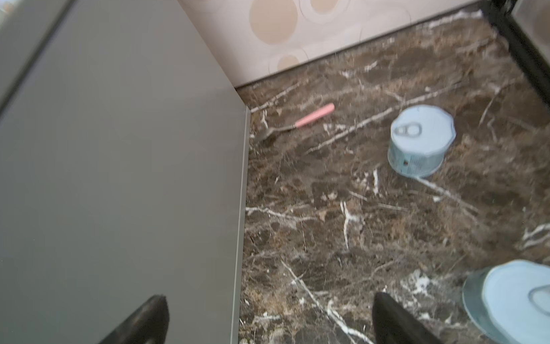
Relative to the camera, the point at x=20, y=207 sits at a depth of 13.9 centimetres.
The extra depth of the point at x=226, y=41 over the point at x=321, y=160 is 12.1 centimetres.
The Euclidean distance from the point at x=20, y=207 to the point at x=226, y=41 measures 50.8 centimetres.
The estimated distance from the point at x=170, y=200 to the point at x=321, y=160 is 26.5 centimetres.
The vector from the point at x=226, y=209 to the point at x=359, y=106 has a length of 30.8 centimetres.
